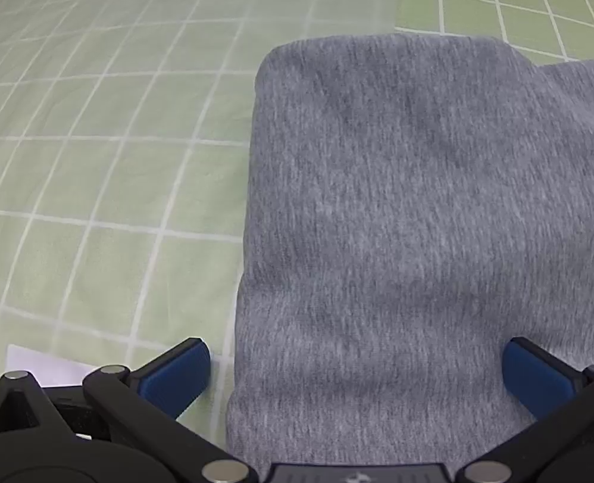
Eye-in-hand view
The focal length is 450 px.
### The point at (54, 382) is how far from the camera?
151 mm

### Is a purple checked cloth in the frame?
No

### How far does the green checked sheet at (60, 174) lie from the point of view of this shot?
198 mm

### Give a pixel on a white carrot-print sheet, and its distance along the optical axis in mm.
I'd need a view that shows the white carrot-print sheet, and this one doesn't.

